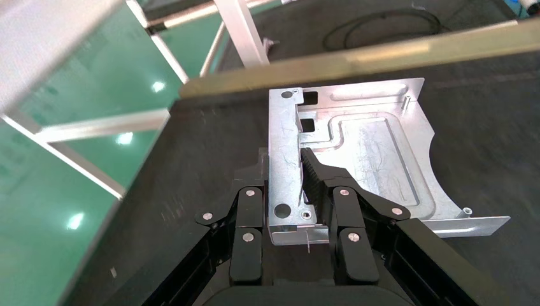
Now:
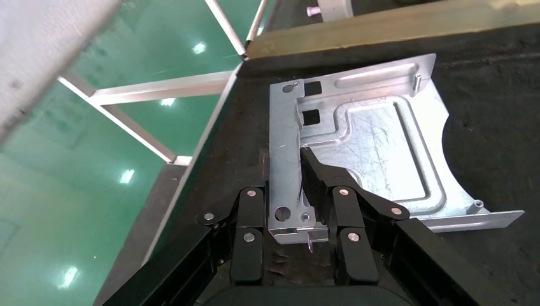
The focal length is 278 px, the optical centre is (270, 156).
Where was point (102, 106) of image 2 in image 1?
[48, 143]
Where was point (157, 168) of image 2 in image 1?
[106, 207]
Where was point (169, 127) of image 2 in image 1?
[121, 164]
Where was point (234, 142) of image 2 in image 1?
[165, 164]
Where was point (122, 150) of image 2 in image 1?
[70, 189]
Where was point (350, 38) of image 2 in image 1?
[257, 81]
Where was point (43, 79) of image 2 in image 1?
[7, 111]
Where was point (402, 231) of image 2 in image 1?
on the gripper
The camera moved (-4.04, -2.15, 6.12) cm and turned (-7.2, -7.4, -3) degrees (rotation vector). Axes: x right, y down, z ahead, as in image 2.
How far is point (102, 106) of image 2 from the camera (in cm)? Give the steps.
In image 1: (48, 143)
Lens distortion: small
Corrected for the turn = (48, 143) rotated by (7.2, 7.4, 3) degrees = (101, 100)
Disparity in y = 100 - 106 = -6 px, too small to triangulate
Depth by eye ~ 75.6 cm
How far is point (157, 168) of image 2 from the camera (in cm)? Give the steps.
In image 1: (106, 207)
Lens distortion: small
Corrected for the turn = (106, 207) rotated by (7.2, 7.4, 3) degrees = (152, 162)
Disparity in y = 162 - 168 = -6 px, too small to triangulate
Depth by eye ~ 94.4 cm
